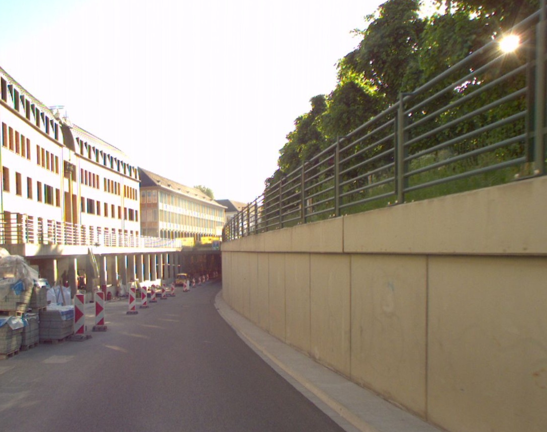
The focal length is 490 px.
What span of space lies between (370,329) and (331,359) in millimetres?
1640

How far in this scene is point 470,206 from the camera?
4387mm

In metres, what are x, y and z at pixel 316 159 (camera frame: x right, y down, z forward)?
(0.64, -0.98, 9.51)

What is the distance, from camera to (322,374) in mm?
7406

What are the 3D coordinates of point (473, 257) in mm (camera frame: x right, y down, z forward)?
(1539, 368, 4476)

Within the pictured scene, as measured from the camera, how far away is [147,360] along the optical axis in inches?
345

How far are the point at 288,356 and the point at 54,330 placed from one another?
227 inches

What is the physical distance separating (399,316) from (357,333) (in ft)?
4.18

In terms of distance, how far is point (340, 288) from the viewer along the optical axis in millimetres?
7481

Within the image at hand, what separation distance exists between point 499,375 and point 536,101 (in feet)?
6.42

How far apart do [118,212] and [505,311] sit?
7702 cm

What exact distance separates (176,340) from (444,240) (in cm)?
858

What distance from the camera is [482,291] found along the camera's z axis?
432 centimetres

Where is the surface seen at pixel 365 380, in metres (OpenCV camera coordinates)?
(1.10, 2.08, 6.47)

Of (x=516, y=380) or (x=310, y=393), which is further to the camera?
(x=310, y=393)

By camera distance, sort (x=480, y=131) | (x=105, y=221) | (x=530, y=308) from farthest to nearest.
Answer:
1. (x=105, y=221)
2. (x=480, y=131)
3. (x=530, y=308)

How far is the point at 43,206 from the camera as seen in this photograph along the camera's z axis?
48.3 metres

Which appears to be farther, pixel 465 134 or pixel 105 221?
pixel 105 221

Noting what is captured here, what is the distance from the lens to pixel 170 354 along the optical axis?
9581 millimetres

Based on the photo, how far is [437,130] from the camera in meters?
5.20

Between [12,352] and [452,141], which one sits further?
[12,352]

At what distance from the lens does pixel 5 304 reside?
8967mm

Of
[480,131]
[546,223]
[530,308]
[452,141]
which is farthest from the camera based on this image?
[452,141]
